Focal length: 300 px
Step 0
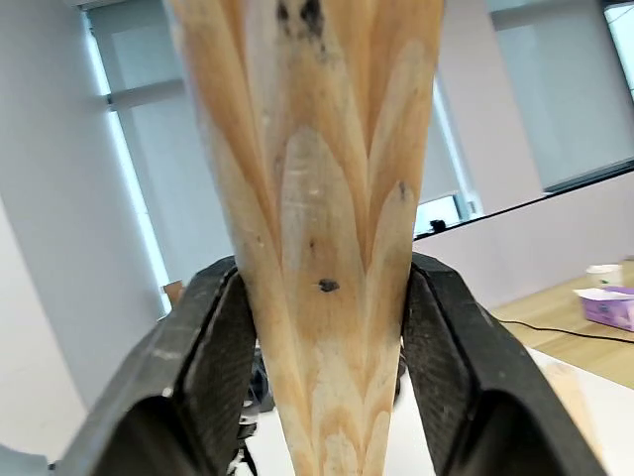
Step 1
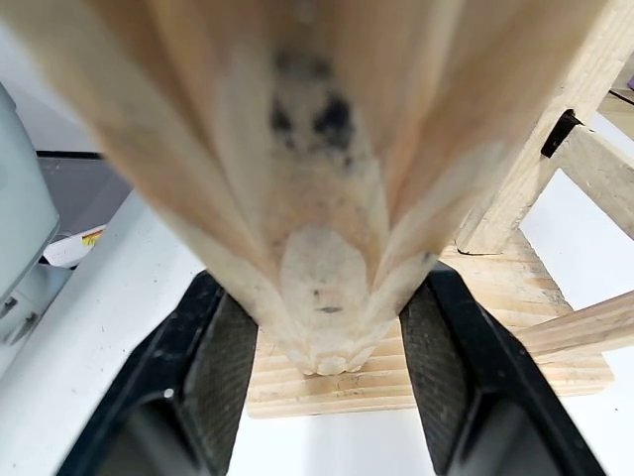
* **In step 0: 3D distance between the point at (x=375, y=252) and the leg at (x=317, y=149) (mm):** 26
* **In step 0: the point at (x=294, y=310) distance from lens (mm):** 74
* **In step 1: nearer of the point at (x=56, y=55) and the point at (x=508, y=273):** point at (x=56, y=55)
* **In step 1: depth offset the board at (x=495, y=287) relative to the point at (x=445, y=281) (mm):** 161
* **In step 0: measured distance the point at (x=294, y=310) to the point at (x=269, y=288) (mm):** 9
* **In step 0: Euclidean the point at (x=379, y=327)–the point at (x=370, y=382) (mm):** 20
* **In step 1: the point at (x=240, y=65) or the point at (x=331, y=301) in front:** point at (x=240, y=65)
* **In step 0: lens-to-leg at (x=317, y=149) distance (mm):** 58
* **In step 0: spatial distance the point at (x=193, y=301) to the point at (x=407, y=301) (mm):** 52
